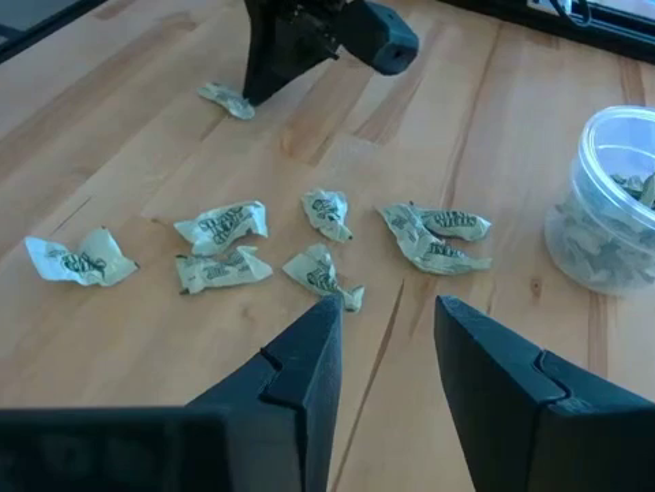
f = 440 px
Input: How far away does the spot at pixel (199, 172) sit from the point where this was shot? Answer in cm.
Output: 31.7
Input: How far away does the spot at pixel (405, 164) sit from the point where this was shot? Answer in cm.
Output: 33.9
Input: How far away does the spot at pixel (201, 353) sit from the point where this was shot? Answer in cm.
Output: 23.9
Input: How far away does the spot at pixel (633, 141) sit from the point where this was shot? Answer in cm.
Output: 27.7
